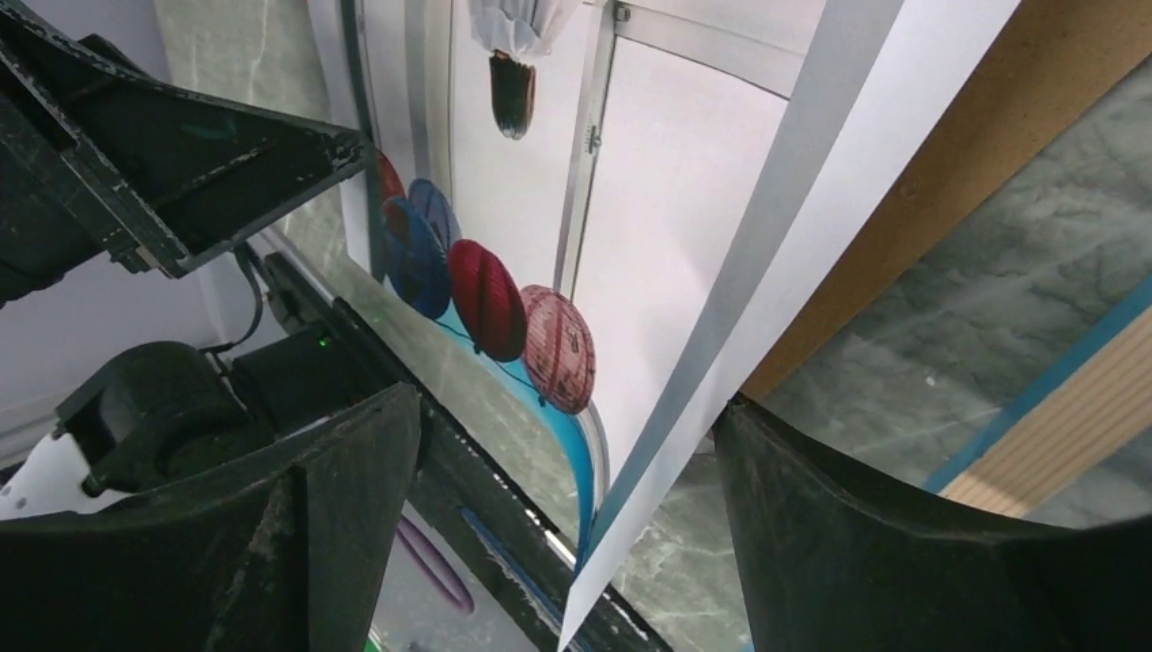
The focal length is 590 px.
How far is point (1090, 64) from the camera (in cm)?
11.1
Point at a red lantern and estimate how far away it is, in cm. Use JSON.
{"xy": [485, 298], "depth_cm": 27.9}
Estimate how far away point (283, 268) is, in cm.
43.5
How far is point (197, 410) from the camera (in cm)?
32.7
